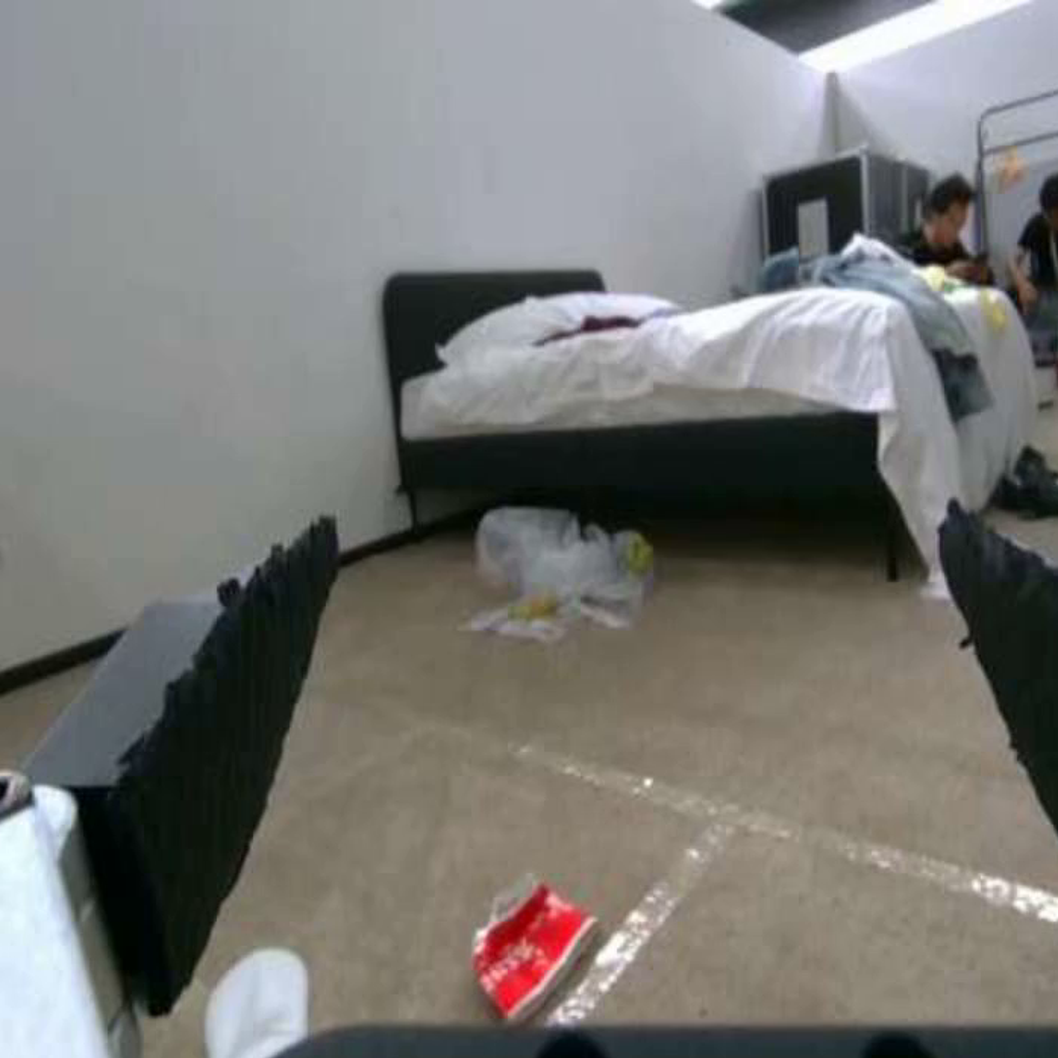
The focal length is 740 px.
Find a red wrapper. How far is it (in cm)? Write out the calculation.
Location: (532, 948)
Opposite edges: (488, 1003), (559, 895)
Apparent span = √((559 − 488)² + (1003 − 895)²) = 129 px
Physical span ≈ 14.7 cm
Distance = focal length × physical span ÷ apparent span = 740 × 14.7 ÷ 129 = 84.3 cm
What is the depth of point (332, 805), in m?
1.256
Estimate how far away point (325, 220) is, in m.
2.800
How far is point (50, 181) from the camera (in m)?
2.114
